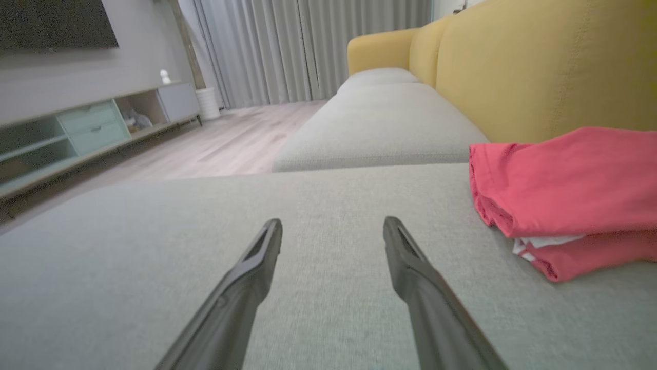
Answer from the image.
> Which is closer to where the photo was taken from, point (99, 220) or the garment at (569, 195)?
The garment at (569, 195)
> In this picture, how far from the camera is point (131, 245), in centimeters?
Approximately 29.5 centimeters
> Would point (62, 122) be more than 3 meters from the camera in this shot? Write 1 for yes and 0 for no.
0
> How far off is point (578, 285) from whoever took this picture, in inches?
Approximately 7.2 inches
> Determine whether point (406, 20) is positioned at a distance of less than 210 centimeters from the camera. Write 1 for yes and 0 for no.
0
